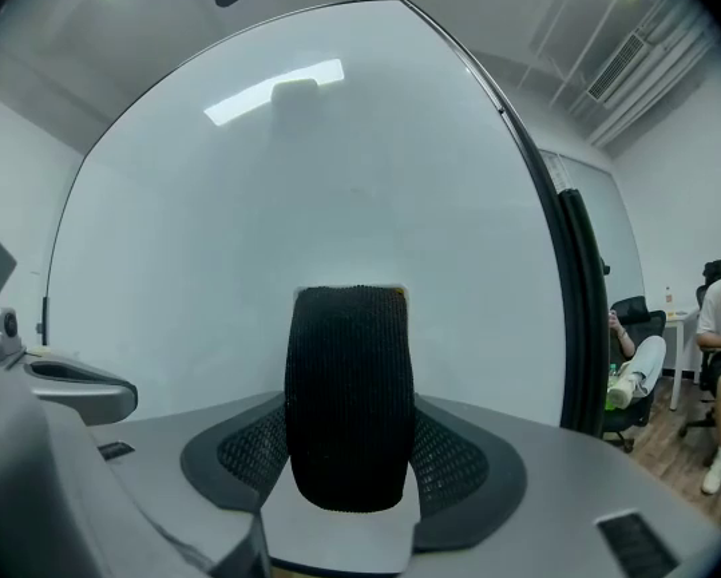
Distance of point (238, 265) from camera < 24 cm? Yep
I need to know which of the eraser at (351, 391) and point (256, 174) is farther from the camera. Point (256, 174)
Distance of point (309, 277) from the lens in centimetres? 12 cm
Point (315, 127) is further than point (504, 212) by how much in centimetres? 2 cm
Let me know the depth of point (459, 340). Report lengths in centimetres. 11 cm
I want to know how far point (488, 191) is from the camera. Report lengths in centimetres. 12 cm
